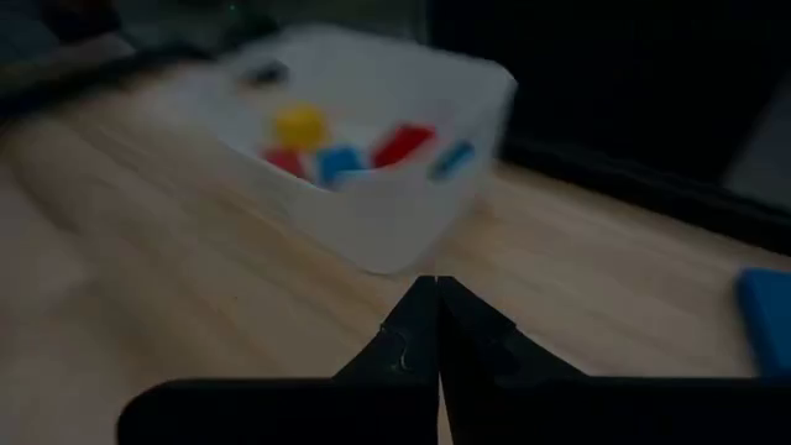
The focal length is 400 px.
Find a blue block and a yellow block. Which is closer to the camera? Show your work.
Blue block: at (339, 158), depth ≈ 28.5 cm
Yellow block: at (300, 121), depth ≈ 32.9 cm
Depths: 28.5 < 32.9
Answer: blue block
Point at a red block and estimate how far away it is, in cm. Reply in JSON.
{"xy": [410, 136], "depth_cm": 30.0}
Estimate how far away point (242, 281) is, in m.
0.251
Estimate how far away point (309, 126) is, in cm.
32.8
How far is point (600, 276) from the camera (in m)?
0.234
